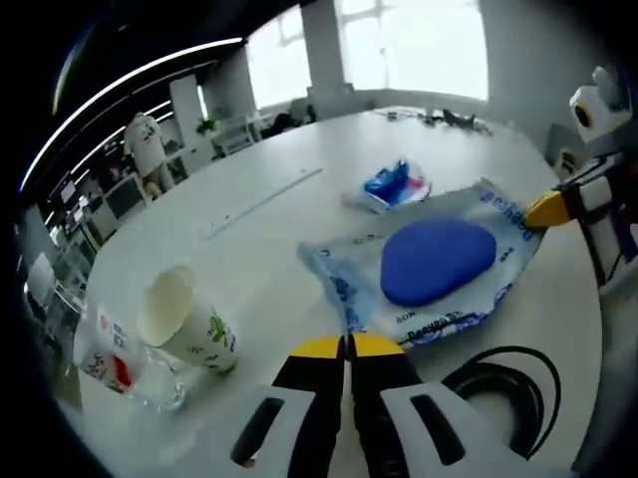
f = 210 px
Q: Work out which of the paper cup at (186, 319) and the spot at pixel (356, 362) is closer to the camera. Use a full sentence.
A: The paper cup at (186, 319) and the spot at pixel (356, 362) differ in depth, and the closer of them is the spot at pixel (356, 362).
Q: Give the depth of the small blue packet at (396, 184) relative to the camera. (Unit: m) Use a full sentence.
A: The range from the camera to the small blue packet at (396, 184) is 0.318 m.
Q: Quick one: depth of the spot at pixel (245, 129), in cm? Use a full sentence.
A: From the lens, the spot at pixel (245, 129) is about 258.4 cm away.
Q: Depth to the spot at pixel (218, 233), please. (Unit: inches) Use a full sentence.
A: In this image, the depth of the spot at pixel (218, 233) is roughly 12.4 in.
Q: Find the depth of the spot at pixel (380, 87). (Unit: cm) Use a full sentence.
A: Measured from the camera, the spot at pixel (380, 87) is 193.1 cm away.
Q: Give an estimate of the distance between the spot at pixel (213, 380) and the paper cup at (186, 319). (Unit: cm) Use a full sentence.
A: Between the spot at pixel (213, 380) and the paper cup at (186, 319), the distance is 8.7 cm.
